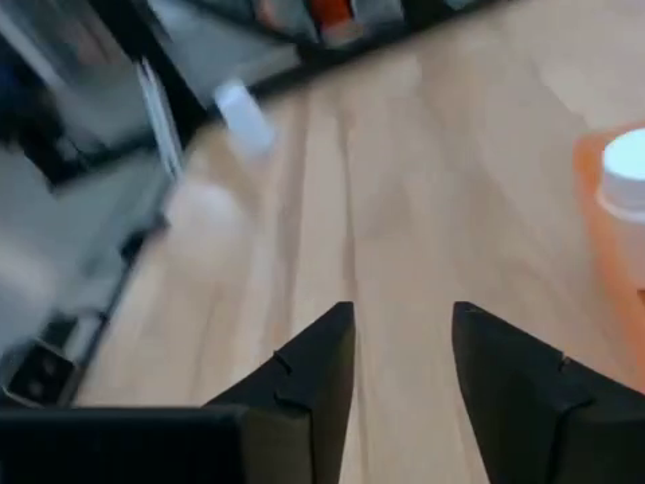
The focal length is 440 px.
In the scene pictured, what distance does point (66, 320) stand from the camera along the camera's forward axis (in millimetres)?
371

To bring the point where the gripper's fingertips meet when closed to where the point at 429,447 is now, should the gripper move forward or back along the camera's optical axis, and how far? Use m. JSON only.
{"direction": "forward", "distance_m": 0.089}

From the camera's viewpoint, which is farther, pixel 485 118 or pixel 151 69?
pixel 151 69

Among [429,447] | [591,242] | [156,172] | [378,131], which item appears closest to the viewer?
[429,447]

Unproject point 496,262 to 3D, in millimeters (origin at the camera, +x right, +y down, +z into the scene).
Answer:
(105, 13, 252)

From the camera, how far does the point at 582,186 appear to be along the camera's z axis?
0.863ft

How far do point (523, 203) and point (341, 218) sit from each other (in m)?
0.14

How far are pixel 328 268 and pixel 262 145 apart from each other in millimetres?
235

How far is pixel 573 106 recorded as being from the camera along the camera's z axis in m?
0.32

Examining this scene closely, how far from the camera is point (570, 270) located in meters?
0.23

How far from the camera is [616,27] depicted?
0.37m

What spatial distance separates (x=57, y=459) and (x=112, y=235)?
21.09 inches

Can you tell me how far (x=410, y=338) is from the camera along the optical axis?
0.24 meters

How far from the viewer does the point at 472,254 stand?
0.868ft

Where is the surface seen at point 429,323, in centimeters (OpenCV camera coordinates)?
(6.2, 4.7, 24.4)

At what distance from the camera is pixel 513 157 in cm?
31.0

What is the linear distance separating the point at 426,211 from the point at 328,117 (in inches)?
9.01

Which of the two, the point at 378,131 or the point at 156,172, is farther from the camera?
the point at 156,172

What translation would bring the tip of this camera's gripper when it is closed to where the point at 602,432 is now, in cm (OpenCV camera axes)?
(1.2, 0.3, -6.1)

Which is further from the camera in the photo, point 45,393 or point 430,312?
point 45,393

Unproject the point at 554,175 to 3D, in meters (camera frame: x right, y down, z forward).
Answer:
(0.158, -0.045, 0.281)

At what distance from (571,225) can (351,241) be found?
5.90 inches

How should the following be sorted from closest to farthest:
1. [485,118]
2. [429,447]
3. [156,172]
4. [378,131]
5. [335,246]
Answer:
1. [429,447]
2. [335,246]
3. [485,118]
4. [378,131]
5. [156,172]

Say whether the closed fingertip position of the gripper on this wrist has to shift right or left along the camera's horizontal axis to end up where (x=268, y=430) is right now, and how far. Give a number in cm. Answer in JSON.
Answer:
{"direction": "left", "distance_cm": 2.5}

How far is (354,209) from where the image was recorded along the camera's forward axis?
35.3 centimetres

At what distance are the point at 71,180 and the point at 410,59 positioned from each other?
549mm

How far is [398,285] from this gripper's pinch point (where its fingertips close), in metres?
0.17
